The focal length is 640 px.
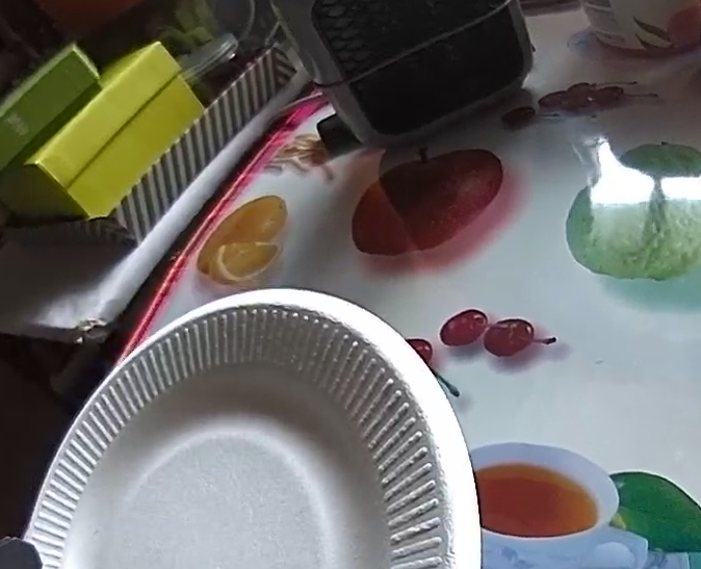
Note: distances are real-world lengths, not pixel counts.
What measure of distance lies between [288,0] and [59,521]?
25.6 centimetres

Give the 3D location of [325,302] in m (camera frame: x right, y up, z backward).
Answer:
(-0.007, -0.005, -0.178)

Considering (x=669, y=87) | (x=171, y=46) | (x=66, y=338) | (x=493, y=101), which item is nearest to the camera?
(x=669, y=87)

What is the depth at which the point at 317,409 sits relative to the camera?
0.553 ft

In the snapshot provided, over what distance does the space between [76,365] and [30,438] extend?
0.289 metres

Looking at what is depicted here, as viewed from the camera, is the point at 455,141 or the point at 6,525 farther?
the point at 6,525

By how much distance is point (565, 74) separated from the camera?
36.3 centimetres

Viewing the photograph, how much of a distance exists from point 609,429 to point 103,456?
0.172 m

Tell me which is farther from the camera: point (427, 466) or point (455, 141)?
point (455, 141)

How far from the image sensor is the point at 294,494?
162mm

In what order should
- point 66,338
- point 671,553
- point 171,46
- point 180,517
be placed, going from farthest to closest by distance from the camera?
point 171,46
point 66,338
point 180,517
point 671,553

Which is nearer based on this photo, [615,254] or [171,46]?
[615,254]

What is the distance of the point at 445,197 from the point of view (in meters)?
0.322

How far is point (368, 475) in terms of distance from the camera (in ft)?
0.489

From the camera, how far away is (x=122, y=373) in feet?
0.688

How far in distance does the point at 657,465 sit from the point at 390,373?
0.310 feet

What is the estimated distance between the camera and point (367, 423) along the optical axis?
155mm

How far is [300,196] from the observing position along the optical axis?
39.3 centimetres

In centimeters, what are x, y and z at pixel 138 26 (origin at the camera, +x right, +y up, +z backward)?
(-22.0, 28.0, -61.0)

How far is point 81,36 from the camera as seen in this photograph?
0.658 m

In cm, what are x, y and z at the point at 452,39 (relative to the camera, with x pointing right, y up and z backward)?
(5.0, 13.3, -32.2)

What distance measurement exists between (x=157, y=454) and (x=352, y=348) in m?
0.081

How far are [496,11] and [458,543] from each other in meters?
0.287
